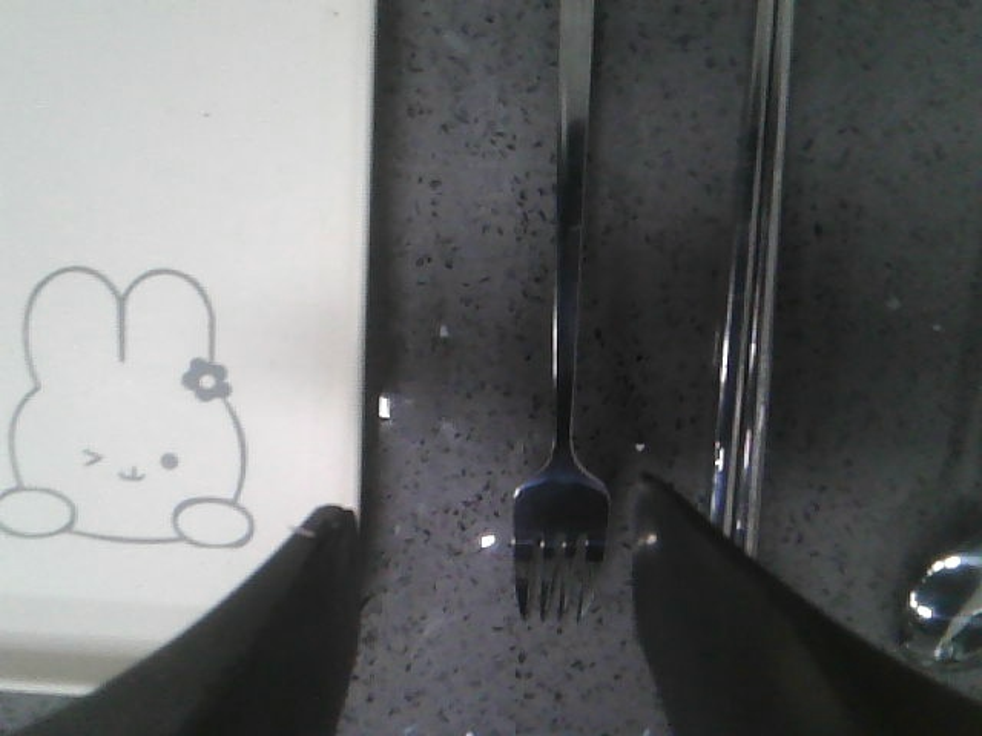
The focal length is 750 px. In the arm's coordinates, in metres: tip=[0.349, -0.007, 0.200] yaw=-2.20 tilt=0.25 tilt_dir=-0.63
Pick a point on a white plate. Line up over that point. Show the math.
White plate: pixel (186, 138)
Where the gripper would land: (502, 441)
Error right in the image ≈ -0.074 m
Error up in the image ≈ 0.077 m
Image right, in the arm's axes = (cos(yaw), sin(yaw)) = (cos(-2.20), sin(-2.20)) = (-0.589, -0.808)
Image up, in the arm's axes = (-sin(yaw), cos(yaw)) = (0.808, -0.589)
Move = error right × image right + error up × image up = -0.074 × (-0.589, -0.808) + 0.077 × (0.808, -0.589) = (0.106, 0.014) m
Target = tip + move = (0.349, -0.007) + (0.106, 0.014) = (0.455, 0.007) m
Distance to move = √(0.106² + 0.014²) = 0.107 m
Lined up before moving (within 0.02 m)? 0.107 ≥ 0.02, so no
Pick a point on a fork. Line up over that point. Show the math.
Fork: pixel (560, 505)
Where the gripper would land: (502, 441)
Error right in the image ≈ 0.014 m
Error up in the image ≈ -0.016 m
Image right, in the arm's axes = (cos(yaw), sin(yaw)) = (cos(-2.20), sin(-2.20)) = (-0.589, -0.808)
Image up, in the arm's axes = (-sin(yaw), cos(yaw)) = (0.808, -0.589)
Move = error right × image right + error up × image up = 0.014 × (-0.589, -0.808) + (-0.016) × (0.808, -0.589) = (-0.021, -0.002) m
Target = tip + move = (0.349, -0.007) + (-0.021, -0.002) = (0.328, -0.009) m
Distance to move = √((-0.021)² + (-0.002)²) = 0.021 m
Lined up before moving (within 0.02 m)? 0.021 ≥ 0.02, so no
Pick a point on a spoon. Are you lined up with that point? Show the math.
Spoon: pixel (942, 612)
Where the gripper would land: (502, 441)
Error right in the image ≈ 0.114 m
Error up in the image ≈ -0.048 m
Image right, in the arm's axes = (cos(yaw), sin(yaw)) = (cos(-2.20), sin(-2.20)) = (-0.589, -0.808)
Image up, in the arm's axes = (-sin(yaw), cos(yaw)) = (0.808, -0.589)
Move = error right × image right + error up × image up = 0.114 × (-0.589, -0.808) + (-0.048) × (0.808, -0.589) = (-0.106, -0.064) m
Target = tip + move = (0.349, -0.007) + (-0.106, -0.064) = (0.243, -0.071) m
Distance to move = √((-0.106)² + (-0.064)²) = 0.124 m
Lined up (within 0.02 m)? 0.124 ≥ 0.02, so no
